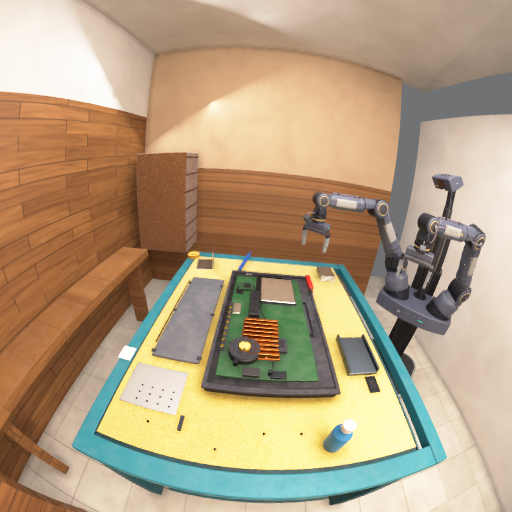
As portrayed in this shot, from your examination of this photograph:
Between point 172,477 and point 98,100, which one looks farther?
point 98,100

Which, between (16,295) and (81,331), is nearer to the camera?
(16,295)

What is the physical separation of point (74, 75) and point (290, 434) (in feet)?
6.72

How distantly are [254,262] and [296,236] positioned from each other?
40.15 inches

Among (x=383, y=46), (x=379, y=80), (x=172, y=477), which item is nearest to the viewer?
(x=172, y=477)

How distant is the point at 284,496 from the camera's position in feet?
1.02

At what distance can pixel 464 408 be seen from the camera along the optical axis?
957 mm

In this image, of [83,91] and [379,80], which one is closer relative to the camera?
[83,91]

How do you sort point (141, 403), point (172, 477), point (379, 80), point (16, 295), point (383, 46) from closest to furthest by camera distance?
point (172, 477) → point (141, 403) → point (16, 295) → point (383, 46) → point (379, 80)

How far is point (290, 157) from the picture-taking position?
79.37 inches

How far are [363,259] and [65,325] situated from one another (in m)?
2.68

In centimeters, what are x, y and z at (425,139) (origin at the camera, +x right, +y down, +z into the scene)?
(183.4, -126.1, 178.3)

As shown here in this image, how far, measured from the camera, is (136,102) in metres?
1.60

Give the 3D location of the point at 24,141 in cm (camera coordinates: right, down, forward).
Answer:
(-119.0, -58.9, 63.6)

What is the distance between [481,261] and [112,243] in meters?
3.00

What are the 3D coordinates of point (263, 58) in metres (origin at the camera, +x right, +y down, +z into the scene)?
(0.071, -1.876, 1.615)

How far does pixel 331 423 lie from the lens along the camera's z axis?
1.639 feet

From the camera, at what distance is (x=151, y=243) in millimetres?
2008

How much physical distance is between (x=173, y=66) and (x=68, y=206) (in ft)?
5.60

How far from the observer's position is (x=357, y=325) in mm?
916

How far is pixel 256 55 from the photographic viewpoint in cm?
160.3

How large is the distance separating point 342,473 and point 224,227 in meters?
2.20

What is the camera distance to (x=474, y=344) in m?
1.08
